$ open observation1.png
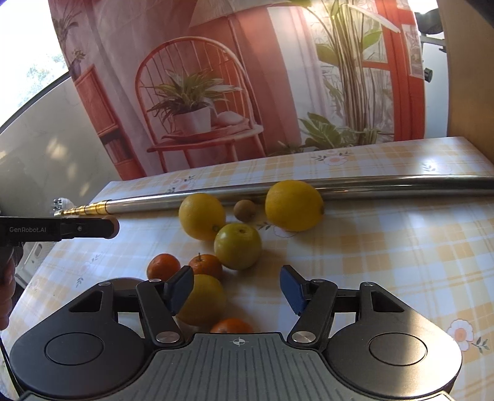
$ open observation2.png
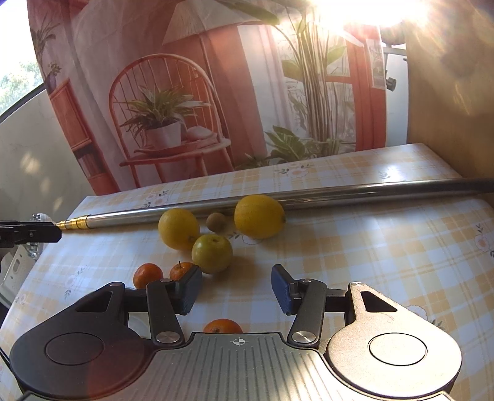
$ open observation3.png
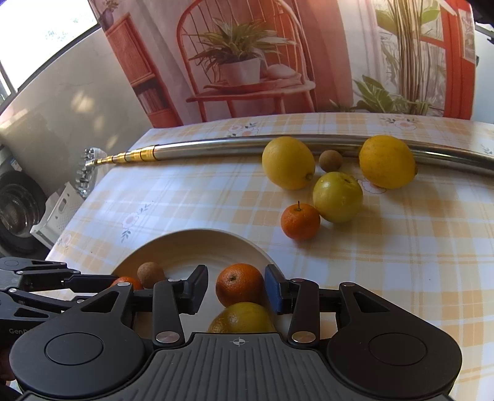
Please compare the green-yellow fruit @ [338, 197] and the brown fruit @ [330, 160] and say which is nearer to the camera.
green-yellow fruit

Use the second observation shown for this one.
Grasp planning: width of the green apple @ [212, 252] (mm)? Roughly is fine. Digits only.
47

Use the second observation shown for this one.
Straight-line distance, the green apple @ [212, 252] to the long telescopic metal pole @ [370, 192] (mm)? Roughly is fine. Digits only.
224

